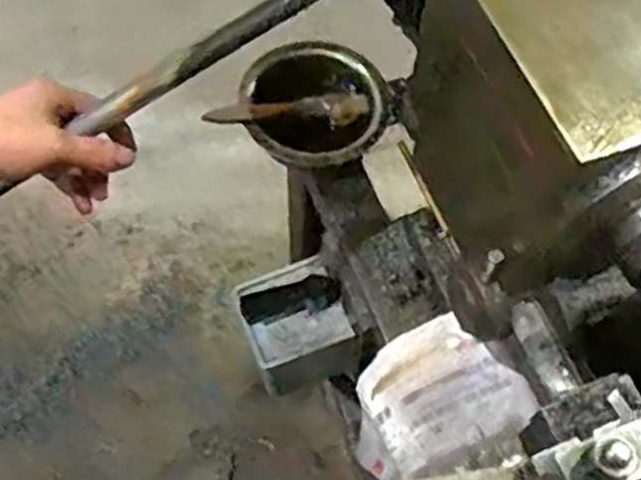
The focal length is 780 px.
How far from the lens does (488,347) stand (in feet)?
2.035

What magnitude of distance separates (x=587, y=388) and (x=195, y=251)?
3.748 feet

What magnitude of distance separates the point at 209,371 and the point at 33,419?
1.003 ft

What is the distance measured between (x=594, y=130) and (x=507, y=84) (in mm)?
173

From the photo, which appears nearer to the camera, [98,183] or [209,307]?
[98,183]

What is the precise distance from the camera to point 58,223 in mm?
1512

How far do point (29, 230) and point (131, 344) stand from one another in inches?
12.17

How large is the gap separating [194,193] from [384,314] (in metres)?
0.967

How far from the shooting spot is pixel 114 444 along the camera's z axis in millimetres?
1343

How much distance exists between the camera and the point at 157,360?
4.650 feet

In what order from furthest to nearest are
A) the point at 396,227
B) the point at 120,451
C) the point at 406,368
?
the point at 120,451 → the point at 396,227 → the point at 406,368

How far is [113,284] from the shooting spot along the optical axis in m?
1.499

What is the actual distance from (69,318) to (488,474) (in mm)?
1158

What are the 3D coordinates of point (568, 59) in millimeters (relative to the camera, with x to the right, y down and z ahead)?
(137, -100, 431)

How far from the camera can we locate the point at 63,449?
132.8 centimetres

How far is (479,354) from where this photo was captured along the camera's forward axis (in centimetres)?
62.3

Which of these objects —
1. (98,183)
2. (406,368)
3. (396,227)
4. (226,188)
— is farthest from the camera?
(226,188)

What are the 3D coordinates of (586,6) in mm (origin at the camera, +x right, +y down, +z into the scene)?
(153, -134, 447)

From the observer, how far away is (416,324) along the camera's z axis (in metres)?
0.677

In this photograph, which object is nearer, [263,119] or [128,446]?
[263,119]

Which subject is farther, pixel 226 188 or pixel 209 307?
pixel 226 188

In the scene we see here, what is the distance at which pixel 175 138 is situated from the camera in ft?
5.502

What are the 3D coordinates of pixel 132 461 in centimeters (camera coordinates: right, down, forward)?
(-31.8, 37.5, 133.4)
